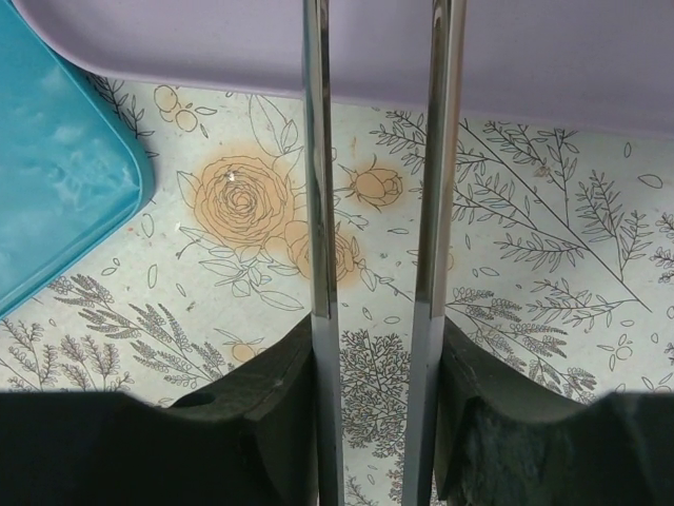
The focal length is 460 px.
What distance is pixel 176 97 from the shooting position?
0.18 metres

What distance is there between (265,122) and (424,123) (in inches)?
2.42

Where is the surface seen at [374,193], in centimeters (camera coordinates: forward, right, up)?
(18.8, 1.6, 2.5)

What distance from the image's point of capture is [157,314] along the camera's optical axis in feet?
0.73

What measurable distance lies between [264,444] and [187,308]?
16.8cm

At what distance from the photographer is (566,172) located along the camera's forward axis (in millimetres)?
178

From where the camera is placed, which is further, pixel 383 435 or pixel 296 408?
pixel 383 435

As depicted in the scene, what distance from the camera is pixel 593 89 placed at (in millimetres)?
160

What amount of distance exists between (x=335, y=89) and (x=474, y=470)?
0.14 metres

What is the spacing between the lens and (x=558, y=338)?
0.691 feet

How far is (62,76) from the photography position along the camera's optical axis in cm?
17.6

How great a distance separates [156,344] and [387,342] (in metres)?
0.11

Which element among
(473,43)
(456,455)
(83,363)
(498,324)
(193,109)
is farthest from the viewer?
(83,363)

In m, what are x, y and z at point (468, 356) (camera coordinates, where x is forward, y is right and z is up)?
(0.094, 0.028, -0.022)

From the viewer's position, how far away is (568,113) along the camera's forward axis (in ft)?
0.54

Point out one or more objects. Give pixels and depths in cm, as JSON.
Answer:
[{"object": "tray", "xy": [561, 63], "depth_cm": 15.8}]

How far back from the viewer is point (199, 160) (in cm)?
18.9

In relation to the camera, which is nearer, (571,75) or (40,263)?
(571,75)
